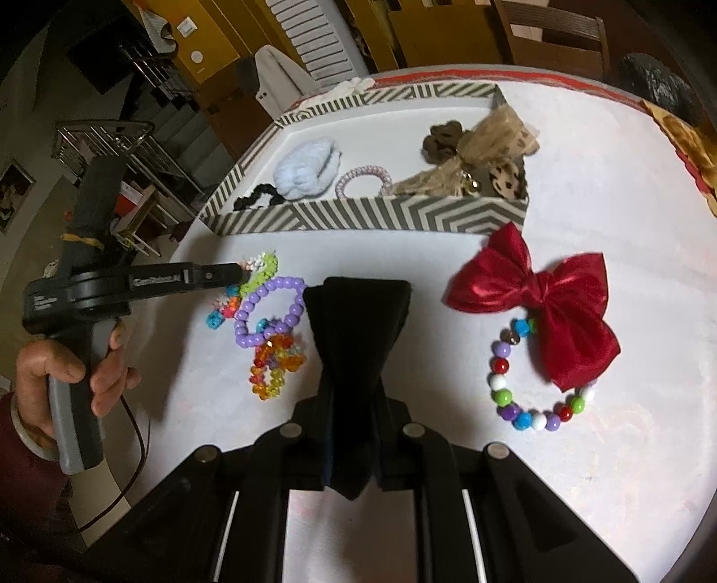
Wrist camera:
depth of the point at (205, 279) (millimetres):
190
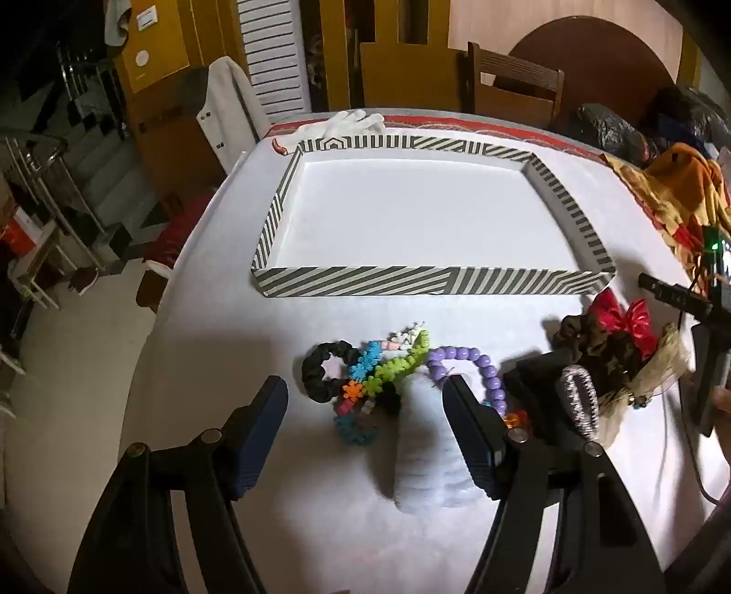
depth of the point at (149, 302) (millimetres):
661
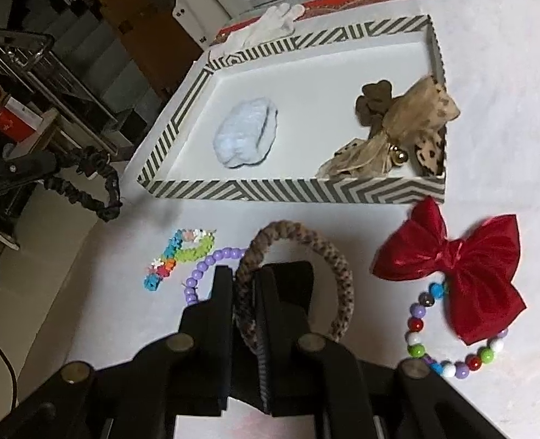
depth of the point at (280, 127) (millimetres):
363
